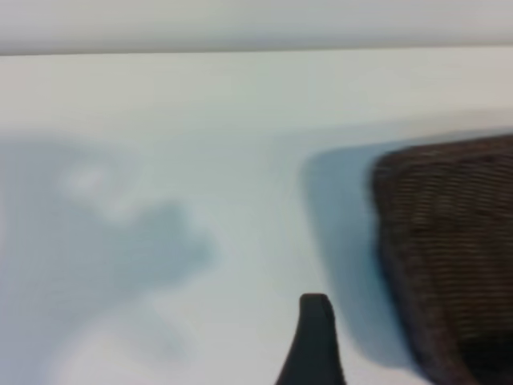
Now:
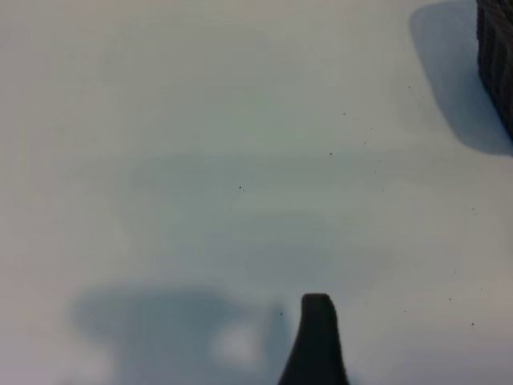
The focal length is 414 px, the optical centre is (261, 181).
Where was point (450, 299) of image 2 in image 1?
out of view
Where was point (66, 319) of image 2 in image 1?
out of view
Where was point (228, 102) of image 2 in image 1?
[72, 281]
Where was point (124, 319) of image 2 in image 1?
out of view
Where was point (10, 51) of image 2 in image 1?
out of view
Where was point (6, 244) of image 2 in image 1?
out of view
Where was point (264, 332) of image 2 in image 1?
out of view
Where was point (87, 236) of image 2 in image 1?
out of view
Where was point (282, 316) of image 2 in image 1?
out of view
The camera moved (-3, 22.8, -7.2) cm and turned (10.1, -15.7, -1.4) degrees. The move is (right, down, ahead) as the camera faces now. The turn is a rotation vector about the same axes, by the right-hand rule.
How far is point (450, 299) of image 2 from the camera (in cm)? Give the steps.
Same point in image 1: out of view, so can't triangulate
Estimated depth ≈ 32.1 cm
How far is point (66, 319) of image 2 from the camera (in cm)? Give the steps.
Same point in image 1: out of view, so can't triangulate
Estimated depth ≈ 32.6 cm
